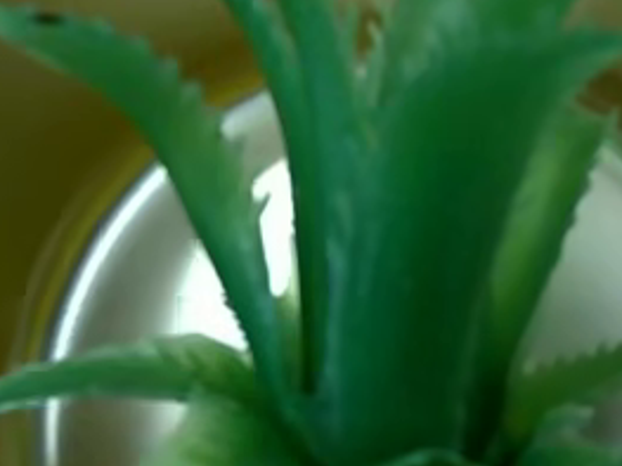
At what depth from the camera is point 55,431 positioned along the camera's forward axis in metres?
0.17

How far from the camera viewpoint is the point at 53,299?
0.553 feet

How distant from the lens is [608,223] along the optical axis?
14.9 cm

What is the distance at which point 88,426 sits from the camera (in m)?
0.17

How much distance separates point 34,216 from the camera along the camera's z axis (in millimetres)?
160

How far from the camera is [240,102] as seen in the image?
16.5 centimetres

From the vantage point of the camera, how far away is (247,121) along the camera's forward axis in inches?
6.51
